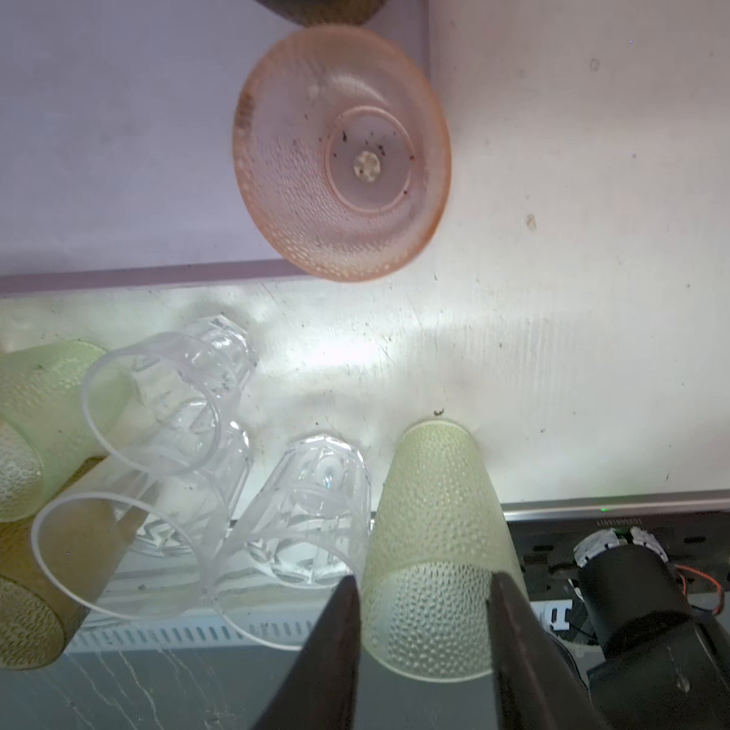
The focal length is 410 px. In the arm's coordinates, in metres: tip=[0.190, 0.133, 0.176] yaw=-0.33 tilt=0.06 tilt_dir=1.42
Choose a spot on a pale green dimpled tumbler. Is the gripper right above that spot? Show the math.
Pale green dimpled tumbler: pixel (429, 505)
Spot straight below the gripper: (429, 337)
Error right in the image ~ 0.001 m
Error up in the image ~ -0.052 m
Image right, in the arm's axes = (cos(yaw), sin(yaw)) = (cos(-0.33), sin(-0.33)) = (0.946, -0.324)
Image up, in the arm's axes = (-sin(yaw), cos(yaw)) = (0.324, 0.946)
Move = error right * image right + error up * image up = 0.001 * (0.946, -0.324) + (-0.052) * (0.324, 0.946) = (-0.016, -0.050) m
Goal = tip + move = (0.190, 0.133) + (-0.016, -0.050) = (0.174, 0.083) m
Length of the move = sqrt((-0.016)**2 + (-0.050)**2) = 0.052 m
Lined up (within 0.02 m)? 0.052 >= 0.02, so no
